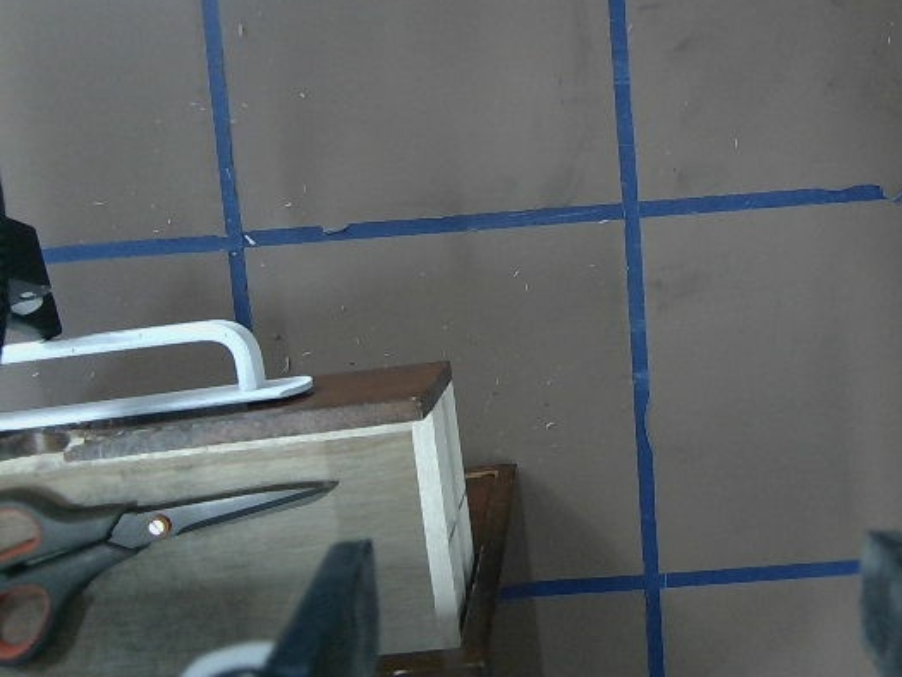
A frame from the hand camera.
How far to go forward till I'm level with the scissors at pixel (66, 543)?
164 millimeters

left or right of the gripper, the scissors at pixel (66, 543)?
Left

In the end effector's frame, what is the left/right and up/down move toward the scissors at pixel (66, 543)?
218 millimeters left, then 76 millimeters down

